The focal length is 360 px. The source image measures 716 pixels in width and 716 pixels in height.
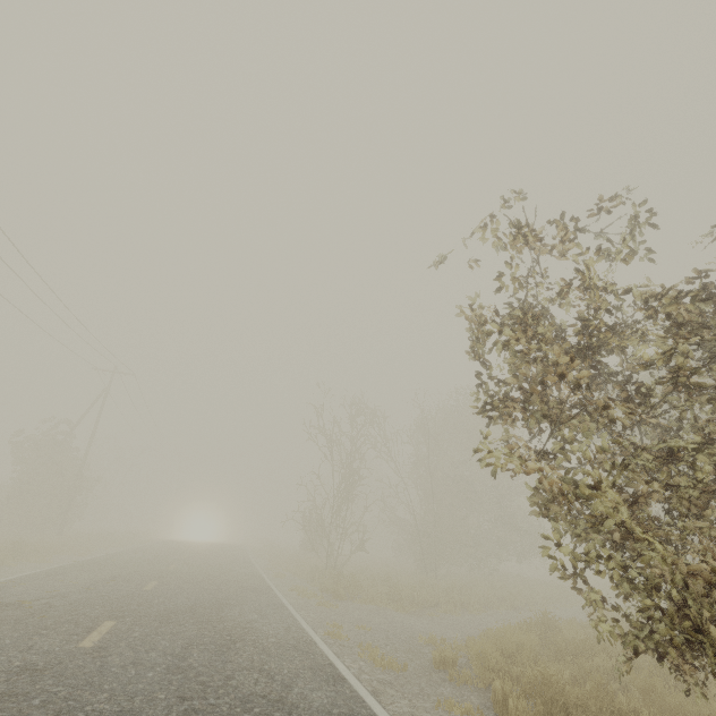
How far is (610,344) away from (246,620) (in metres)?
8.30

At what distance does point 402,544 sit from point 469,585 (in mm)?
12492

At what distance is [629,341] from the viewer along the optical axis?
363 cm

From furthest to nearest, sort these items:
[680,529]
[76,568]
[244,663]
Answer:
[76,568] → [244,663] → [680,529]

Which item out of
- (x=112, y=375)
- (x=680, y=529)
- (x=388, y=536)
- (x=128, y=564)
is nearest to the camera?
(x=680, y=529)

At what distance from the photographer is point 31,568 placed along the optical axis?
12647mm

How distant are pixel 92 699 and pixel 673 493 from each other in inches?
233

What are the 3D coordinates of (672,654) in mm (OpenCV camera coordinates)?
(2833, 2671, 3254)

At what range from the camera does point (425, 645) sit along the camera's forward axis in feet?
25.8

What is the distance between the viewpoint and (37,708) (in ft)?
11.0

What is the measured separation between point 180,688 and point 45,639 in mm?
2660

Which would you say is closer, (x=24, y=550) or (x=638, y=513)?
(x=638, y=513)

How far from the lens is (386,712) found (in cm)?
431

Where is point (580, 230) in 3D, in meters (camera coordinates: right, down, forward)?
(2.50, -1.43, 4.08)

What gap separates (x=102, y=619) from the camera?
20.8ft

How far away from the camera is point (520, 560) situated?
26483mm

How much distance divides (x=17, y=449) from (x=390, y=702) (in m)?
30.8

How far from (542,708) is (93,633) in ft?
20.9

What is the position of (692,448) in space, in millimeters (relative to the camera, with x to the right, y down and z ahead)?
(2889, 780, 3123)

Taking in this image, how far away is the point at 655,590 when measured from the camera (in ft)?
10.2

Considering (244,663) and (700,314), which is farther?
(244,663)

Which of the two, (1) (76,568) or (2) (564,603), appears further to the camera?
(2) (564,603)

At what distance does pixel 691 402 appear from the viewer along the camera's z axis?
11.1 feet
